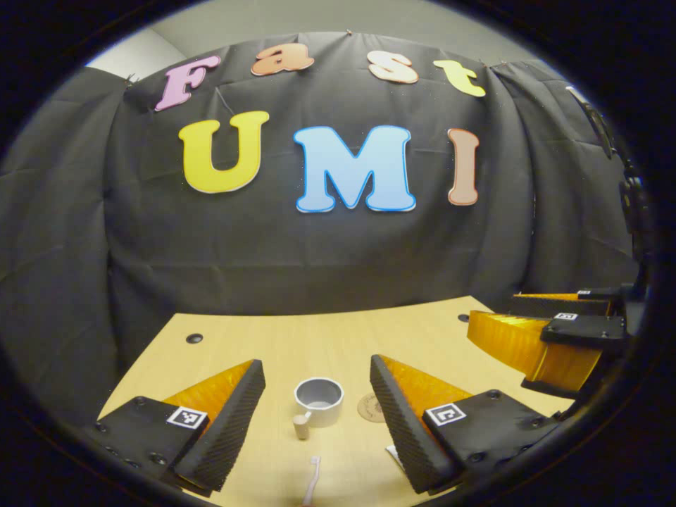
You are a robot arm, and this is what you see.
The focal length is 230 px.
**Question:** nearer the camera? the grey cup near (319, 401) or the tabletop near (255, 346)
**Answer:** The grey cup

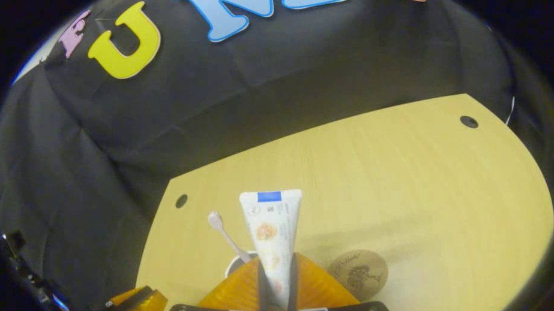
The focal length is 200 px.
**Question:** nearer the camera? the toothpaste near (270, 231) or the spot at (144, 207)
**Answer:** The toothpaste near (270, 231)

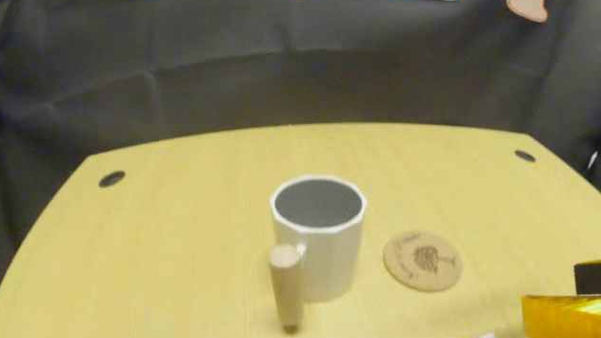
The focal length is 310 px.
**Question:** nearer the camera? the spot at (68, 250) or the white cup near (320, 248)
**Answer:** The white cup near (320, 248)

